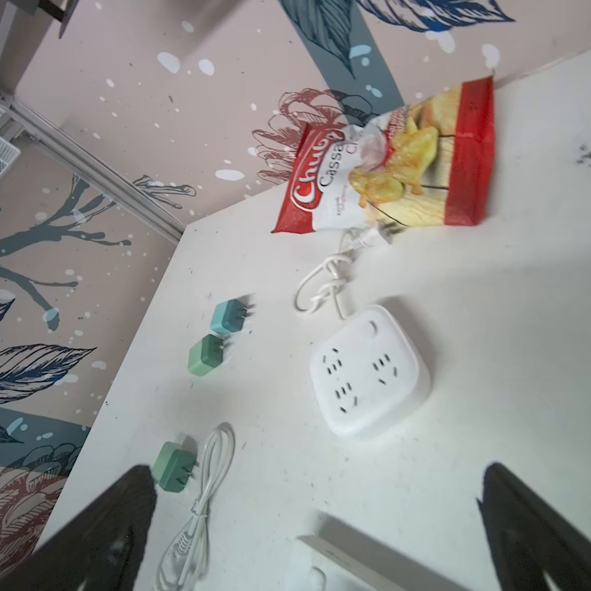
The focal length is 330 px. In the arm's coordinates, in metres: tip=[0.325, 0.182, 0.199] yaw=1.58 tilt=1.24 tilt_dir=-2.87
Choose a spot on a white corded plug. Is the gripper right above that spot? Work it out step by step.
White corded plug: pixel (374, 237)
Spot straight below the gripper: (495, 532)
Error right in the image ≈ -0.039 m
Error up in the image ≈ 0.262 m
Image right, in the arm's axes = (cos(yaw), sin(yaw)) = (cos(1.58), sin(1.58)) = (-0.009, 1.000)
Image up, in the arm's axes = (-sin(yaw), cos(yaw)) = (-1.000, -0.009)
Move = error right × image right + error up × image up = -0.039 × (-0.009, 1.000) + 0.262 × (-1.000, -0.009) = (-0.262, -0.041) m
Target = tip + move = (0.325, 0.182) + (-0.262, -0.041) = (0.063, 0.141) m
Distance to move = √((-0.262)² + (-0.041)²) = 0.265 m
Lined up (within 0.02 m)? 0.265 ≥ 0.02, so no
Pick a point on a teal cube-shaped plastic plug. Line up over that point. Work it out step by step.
Teal cube-shaped plastic plug: pixel (206, 353)
Spot straight below the gripper: (495, 532)
Error right in the image ≈ -0.305 m
Error up in the image ≈ 0.209 m
Image right, in the arm's axes = (cos(yaw), sin(yaw)) = (cos(1.58), sin(1.58)) = (-0.009, 1.000)
Image up, in the arm's axes = (-sin(yaw), cos(yaw)) = (-1.000, -0.009)
Move = error right × image right + error up × image up = -0.305 × (-0.009, 1.000) + 0.209 × (-1.000, -0.009) = (-0.206, -0.307) m
Target = tip + move = (0.325, 0.182) + (-0.206, -0.307) = (0.119, -0.125) m
Distance to move = √((-0.206)² + (-0.307)²) = 0.370 m
Lined up to begin with (within 0.02 m)? 0.370 ≥ 0.02, so no
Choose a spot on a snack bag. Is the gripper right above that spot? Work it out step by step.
Snack bag: pixel (406, 171)
Spot straight below the gripper: (495, 532)
Error right in the image ≈ 0.018 m, ignoring height (the point only appears left of the landing spot because of the viewpoint)
Error up in the image ≈ 0.320 m
Image right, in the arm's axes = (cos(yaw), sin(yaw)) = (cos(1.58), sin(1.58)) = (-0.009, 1.000)
Image up, in the arm's axes = (-sin(yaw), cos(yaw)) = (-1.000, -0.009)
Move = error right × image right + error up × image up = 0.018 × (-0.009, 1.000) + 0.320 × (-1.000, -0.009) = (-0.320, 0.015) m
Target = tip + move = (0.325, 0.182) + (-0.320, 0.015) = (0.005, 0.197) m
Distance to move = √((-0.320)² + 0.015²) = 0.320 m
Lined up (within 0.02 m)? 0.320 ≥ 0.02, so no
